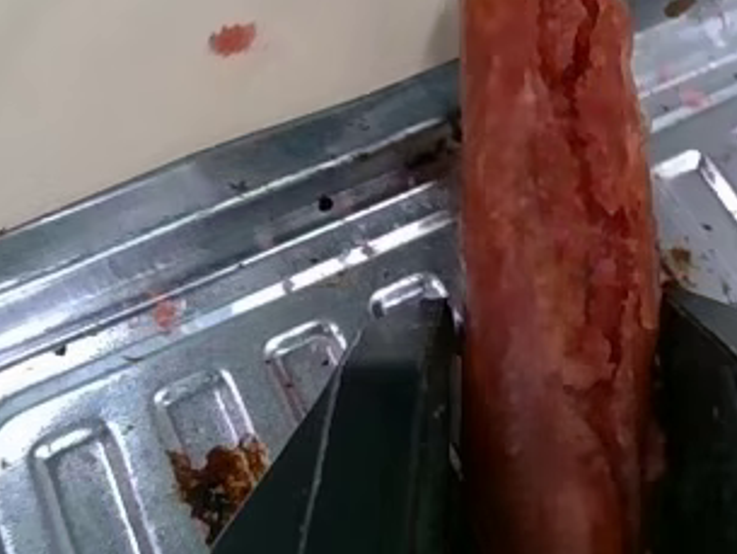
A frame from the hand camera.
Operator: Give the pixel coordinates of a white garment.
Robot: I'd need a view that shows the white garment, and this one doesn't.
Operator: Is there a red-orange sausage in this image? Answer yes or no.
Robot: Yes
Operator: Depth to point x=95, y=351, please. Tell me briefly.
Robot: Around 11.8 centimetres.
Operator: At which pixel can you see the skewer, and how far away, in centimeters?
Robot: I don't see the skewer anywhere in the frame.
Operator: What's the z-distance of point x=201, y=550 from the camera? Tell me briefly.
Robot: Roughly 10.6 centimetres.
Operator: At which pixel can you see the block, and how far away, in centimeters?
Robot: I can't find the block in this picture.
